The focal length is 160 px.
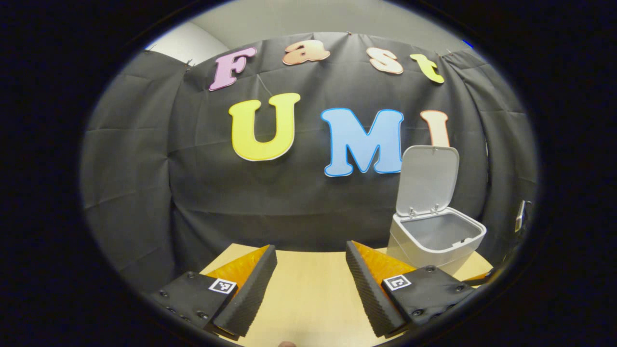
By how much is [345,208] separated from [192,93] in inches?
51.32

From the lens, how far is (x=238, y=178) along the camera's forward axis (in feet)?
2.365

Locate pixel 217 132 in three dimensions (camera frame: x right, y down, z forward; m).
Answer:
(-0.491, -0.277, 0.711)

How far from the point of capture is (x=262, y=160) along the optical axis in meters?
0.706

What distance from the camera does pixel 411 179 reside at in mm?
345

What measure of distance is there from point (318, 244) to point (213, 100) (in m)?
1.110

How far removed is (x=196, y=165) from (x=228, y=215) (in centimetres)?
37.9

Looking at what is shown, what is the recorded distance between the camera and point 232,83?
695 mm

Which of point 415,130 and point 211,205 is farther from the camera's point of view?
point 211,205

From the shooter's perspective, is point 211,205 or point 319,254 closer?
point 319,254

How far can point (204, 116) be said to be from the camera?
71.4 centimetres

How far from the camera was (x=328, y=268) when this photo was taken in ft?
1.732

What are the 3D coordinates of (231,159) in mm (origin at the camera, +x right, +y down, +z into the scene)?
(-386, -100, 715)

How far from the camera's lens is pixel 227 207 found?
2.423ft

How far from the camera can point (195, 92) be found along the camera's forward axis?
2.326ft

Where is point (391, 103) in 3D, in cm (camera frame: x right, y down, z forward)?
(44.0, -43.2, 63.3)

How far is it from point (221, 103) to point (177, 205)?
80.7 centimetres

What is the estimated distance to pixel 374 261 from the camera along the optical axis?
0.097 meters

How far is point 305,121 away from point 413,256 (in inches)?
27.86

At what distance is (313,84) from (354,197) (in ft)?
2.232
